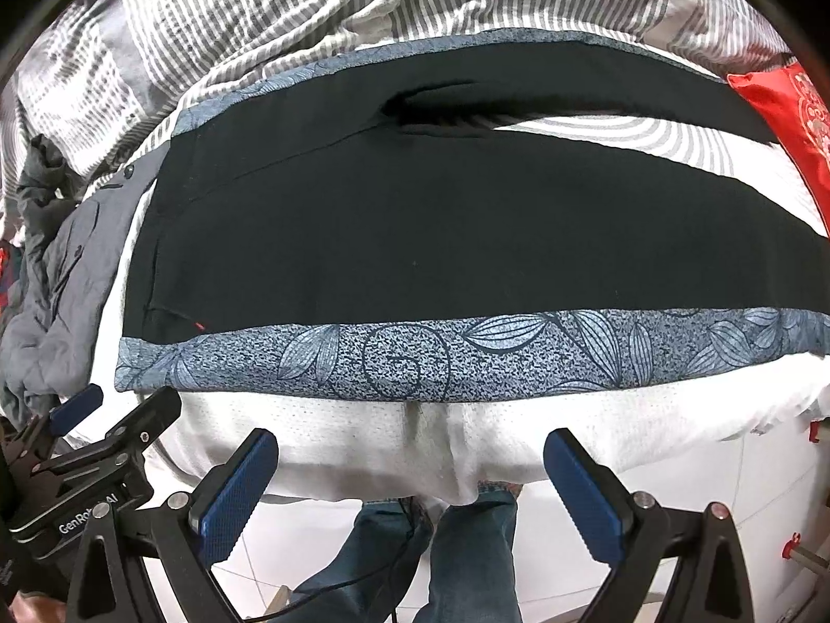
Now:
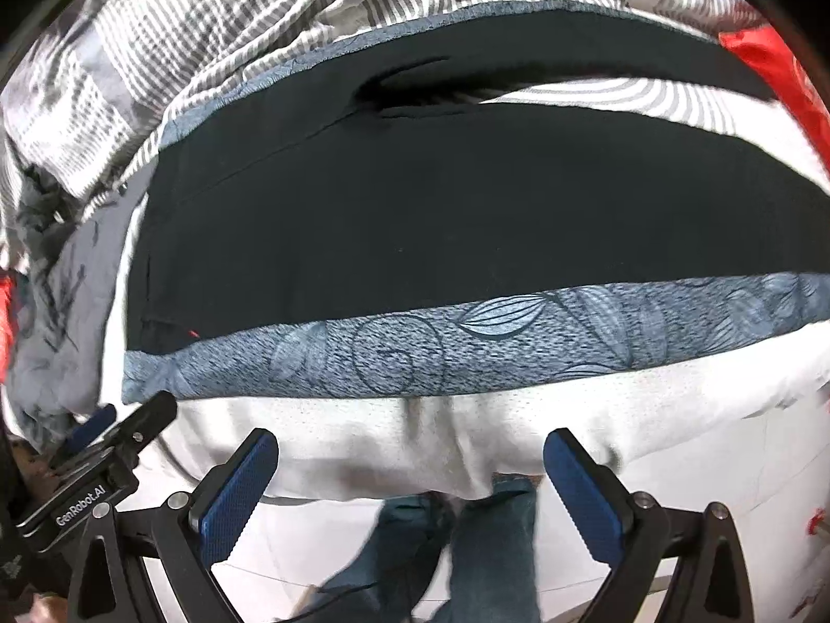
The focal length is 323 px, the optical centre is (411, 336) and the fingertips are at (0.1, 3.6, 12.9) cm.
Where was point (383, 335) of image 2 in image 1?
[394, 342]
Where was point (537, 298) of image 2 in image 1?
[538, 318]
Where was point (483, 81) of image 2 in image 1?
[502, 108]
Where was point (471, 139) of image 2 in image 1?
[486, 164]
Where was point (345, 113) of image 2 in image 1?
[368, 125]
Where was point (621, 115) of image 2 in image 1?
[627, 153]
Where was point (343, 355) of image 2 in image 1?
[353, 358]
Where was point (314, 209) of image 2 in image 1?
[332, 215]
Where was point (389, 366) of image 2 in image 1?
[397, 371]
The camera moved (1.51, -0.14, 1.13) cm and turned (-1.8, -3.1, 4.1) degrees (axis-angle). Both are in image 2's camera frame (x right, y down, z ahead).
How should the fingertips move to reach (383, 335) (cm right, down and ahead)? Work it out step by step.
Match in image 1: (394, 342)
Lens distortion: small
Corrected for the turn = (394, 342) rotated by (1.8, 3.1, -4.1) degrees = (412, 332)
Disparity in x = 412 - 383 = 29 px
Pixels from centre = 412 - 411 = 1 px
Depth = (focal length * move right - pixels from centre * move ahead) / disparity = (323 * 1.51 - 1 * 1.13) / 29 = (487.73 - 1.13) / 29 = 486.6 / 29 = 16.8 cm
Right of the camera = (x - centre x) * depth / focal length = (383 - 411) * 16.8 / 323 = -1.5 cm
Down from the camera = (y - centre y) * depth / focal length = (335 - 336) * 16.8 / 323 = -0.1 cm
From the fingertips = (right, down, depth) - fingertips = (-1.5, -0.1, 16.8) - (0.1, 3.6, 12.9) = (-1.6, -3.7, 3.9) cm
If I closed now, would that point be between the fingertips? no
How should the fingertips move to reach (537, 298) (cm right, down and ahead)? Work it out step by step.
Match in image 1: (538, 318)
Lens distortion: small
Corrected for the turn = (538, 318) rotated by (1.8, 3.1, -4.1) degrees = (557, 297)
Disparity in x = 557 - 537 = 20 px
Pixels from centre = 557 - 411 = 146 px
Depth = (focal length * move right - pixels from centre * move ahead) / disparity = (323 * 1.51 - 146 * 1.13) / 20 = (487.73 - 164.98) / 20 = 322.75 / 20 = 16.1 cm
Right of the camera ≈ 6.7 cm
Down from the camera ≈ -2.0 cm
From the fingertips = (right, down, depth) - fingertips = (6.7, -2.0, 16.1) - (0.1, 3.6, 12.9) = (6.6, -5.6, 3.2) cm
If I closed now, would that point be between the fingertips? no
